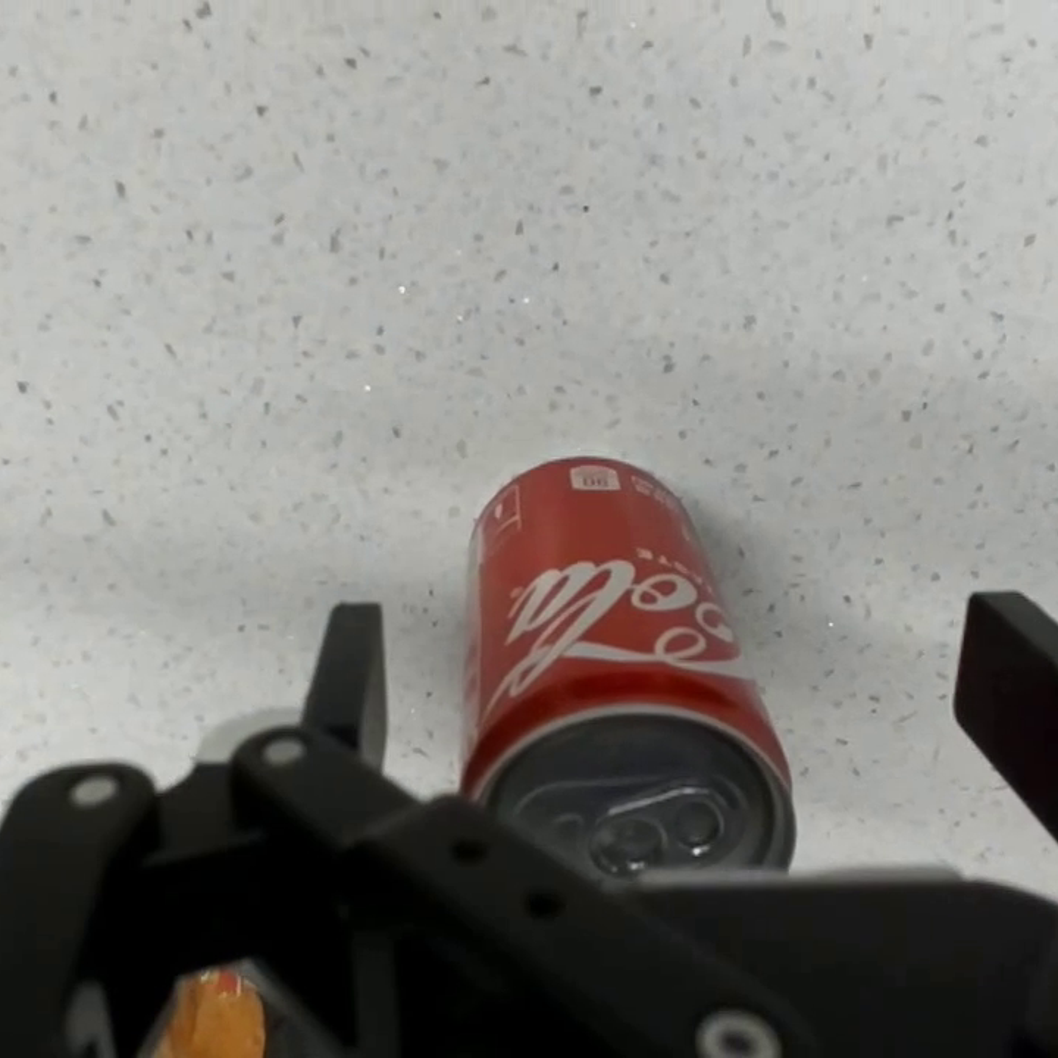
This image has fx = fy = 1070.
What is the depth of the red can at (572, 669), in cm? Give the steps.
Actual size: about 4.9 cm
Edges: (466, 677), (741, 657)
Apparent size = sqrt((741 - 466)^2 + (677 - 657)^2) = 276 px
Depth = focal length * actual size / apparent size = 1070 * 4.9 / 276 = 19.0 cm
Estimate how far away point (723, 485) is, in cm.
26.1
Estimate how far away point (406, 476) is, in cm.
26.2
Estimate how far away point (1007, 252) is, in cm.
23.6
